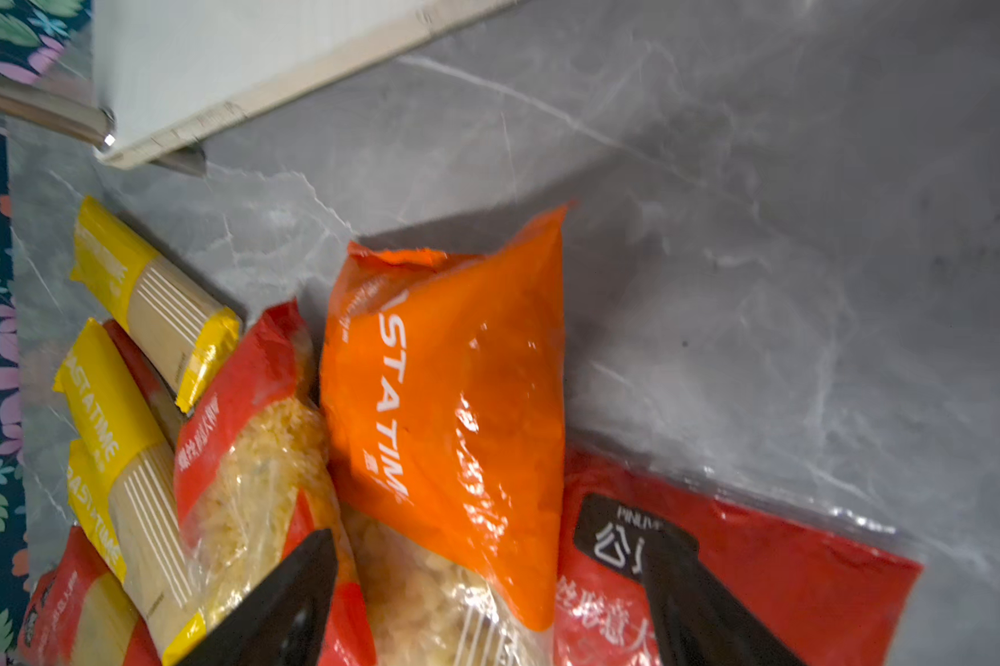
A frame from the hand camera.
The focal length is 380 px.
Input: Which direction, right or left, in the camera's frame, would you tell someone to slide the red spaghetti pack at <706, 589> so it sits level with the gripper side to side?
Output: left
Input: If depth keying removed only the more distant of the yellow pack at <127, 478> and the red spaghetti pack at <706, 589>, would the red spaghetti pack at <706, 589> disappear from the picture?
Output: no
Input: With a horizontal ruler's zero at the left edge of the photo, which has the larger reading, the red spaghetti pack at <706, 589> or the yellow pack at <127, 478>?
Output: the red spaghetti pack
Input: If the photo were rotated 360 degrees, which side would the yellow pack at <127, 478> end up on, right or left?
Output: left
